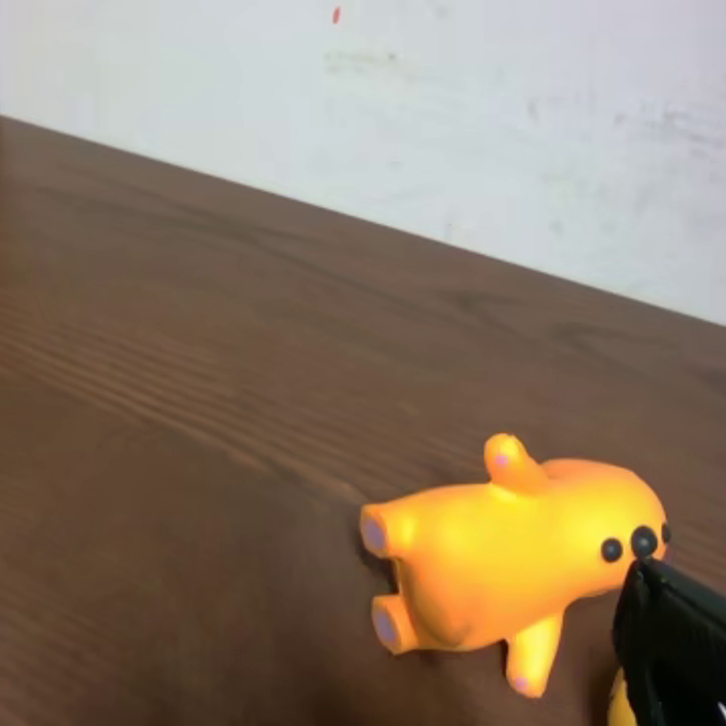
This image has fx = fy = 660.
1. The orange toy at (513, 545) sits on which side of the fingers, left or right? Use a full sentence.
The orange toy at (513, 545) lies to the gripper's right.
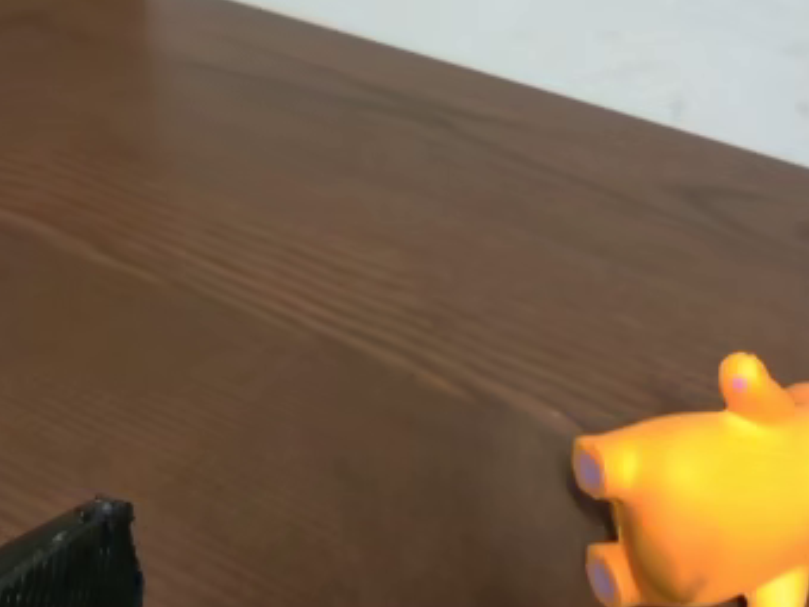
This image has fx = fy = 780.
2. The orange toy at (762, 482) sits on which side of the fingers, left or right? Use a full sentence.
The orange toy at (762, 482) lies to the gripper's right.
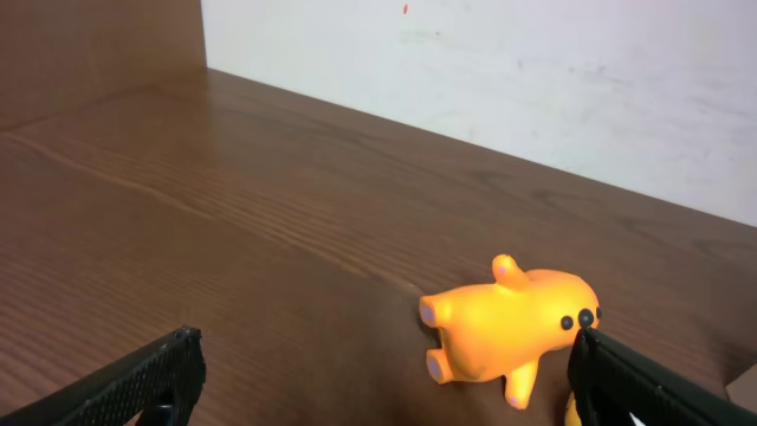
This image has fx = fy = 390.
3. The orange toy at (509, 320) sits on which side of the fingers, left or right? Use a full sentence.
The orange toy at (509, 320) lies to the gripper's right.
